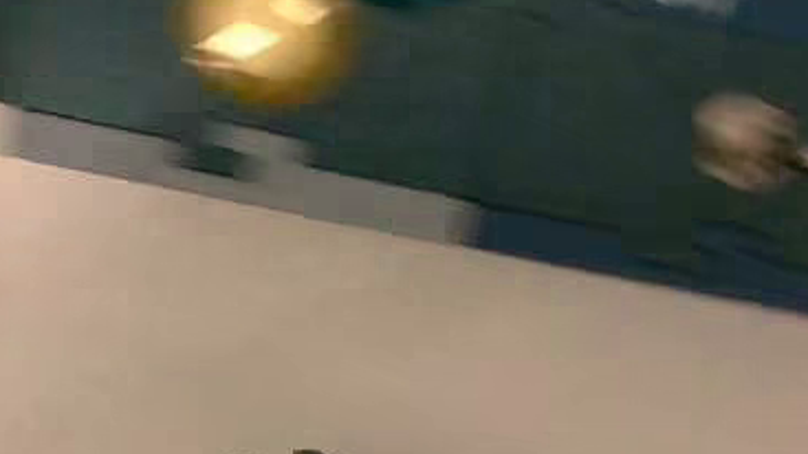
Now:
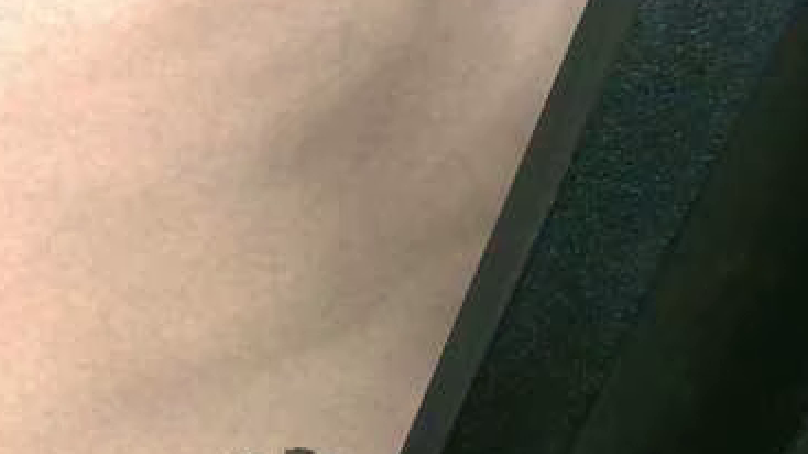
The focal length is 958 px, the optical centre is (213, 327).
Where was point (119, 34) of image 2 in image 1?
out of view
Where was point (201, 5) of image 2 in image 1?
out of view
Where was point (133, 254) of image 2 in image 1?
out of view
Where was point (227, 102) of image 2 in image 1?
out of view
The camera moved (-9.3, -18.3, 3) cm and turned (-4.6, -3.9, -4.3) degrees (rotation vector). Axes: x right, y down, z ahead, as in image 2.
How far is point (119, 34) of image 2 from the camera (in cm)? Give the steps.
Match in image 1: out of view, so can't triangulate
Depth ≈ 19.0 cm
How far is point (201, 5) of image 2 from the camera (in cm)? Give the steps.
Match in image 1: out of view, so can't triangulate
Depth ≈ 18.6 cm
